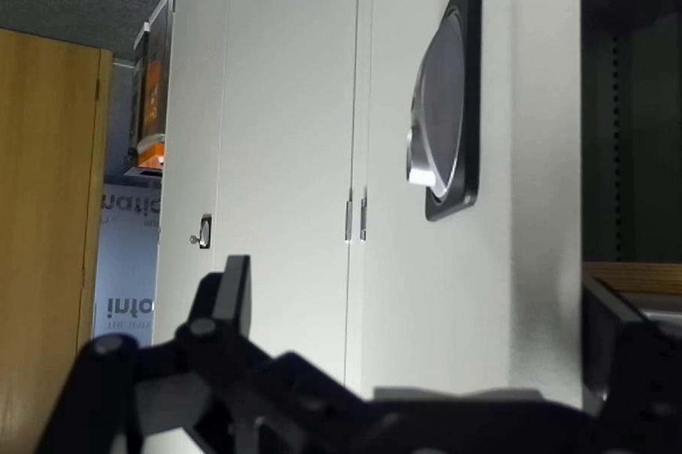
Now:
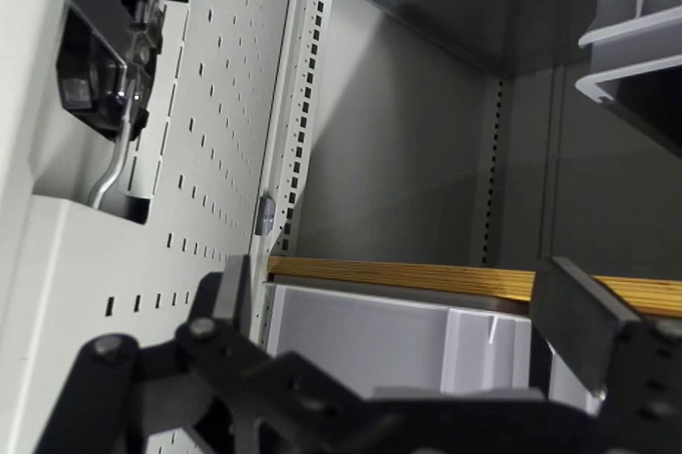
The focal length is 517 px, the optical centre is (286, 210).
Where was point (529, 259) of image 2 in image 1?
[673, 232]
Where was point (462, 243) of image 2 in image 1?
[591, 220]
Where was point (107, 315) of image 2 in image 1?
hidden
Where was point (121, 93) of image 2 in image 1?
moved
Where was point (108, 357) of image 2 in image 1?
on the gripper
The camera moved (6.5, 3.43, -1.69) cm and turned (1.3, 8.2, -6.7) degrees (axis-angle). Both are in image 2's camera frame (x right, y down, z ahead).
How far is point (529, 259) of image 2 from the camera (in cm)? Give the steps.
In image 1: (673, 232)
Lens distortion: small
With the camera's turn undone = (673, 232) rotated by (-1.3, -8.2, 6.7) degrees = (564, 278)
Disparity in x = 564 − 529 = 35 px
Pixels from centre = 564 − 286 = 278 px
Depth = (focal length × move right − pixels from centre × move ahead) ÷ disparity = (517 × 6.5 − 278 × (-1.69)) ÷ 35 = (3360.5 − (-469.82)) ÷ 35 = 3830.32 ÷ 35 = 109.4 cm
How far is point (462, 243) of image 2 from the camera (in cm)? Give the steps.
In image 1: (591, 220)
Lens distortion: small
With the camera's turn undone = (591, 220) rotated by (-1.3, -8.2, 6.7) degrees = (495, 260)
Disparity in x = 495 − 462 = 33 px
Pixels from centre = 495 − 286 = 209 px
Depth = (focal length × move right − pixels from centre × move ahead) ÷ disparity = (517 × 6.5 − 209 × (-1.69)) ÷ 33 = (3360.5 − (-353.21)) ÷ 33 = 3713.71 ÷ 33 = 112.5 cm
